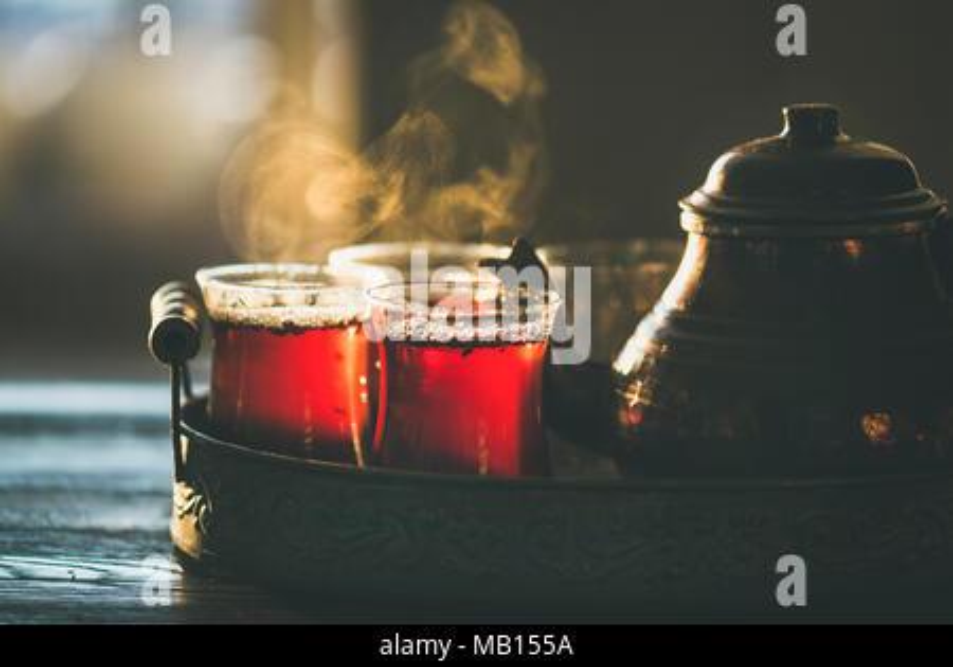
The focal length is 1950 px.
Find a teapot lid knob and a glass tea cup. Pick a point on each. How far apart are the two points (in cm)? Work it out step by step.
Teapot lid knob: at (812, 123), depth ≈ 69.2 cm
Glass tea cup: at (289, 358), depth ≈ 72.5 cm
Offset in the image plane ≈ 20.7 cm
Depth offset = 72.5 - 69.2 = 3.3 cm
Total distance = √(offset in the image plane² + depth offset²) = √(20.7² + 3.3²) = 21.0 cm
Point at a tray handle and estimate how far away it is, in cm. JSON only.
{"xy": [176, 348], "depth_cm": 72.0}
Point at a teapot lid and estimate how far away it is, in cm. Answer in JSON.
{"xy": [810, 185], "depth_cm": 67.4}
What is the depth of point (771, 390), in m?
0.663
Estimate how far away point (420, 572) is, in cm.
65.2
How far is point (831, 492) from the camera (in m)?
0.644
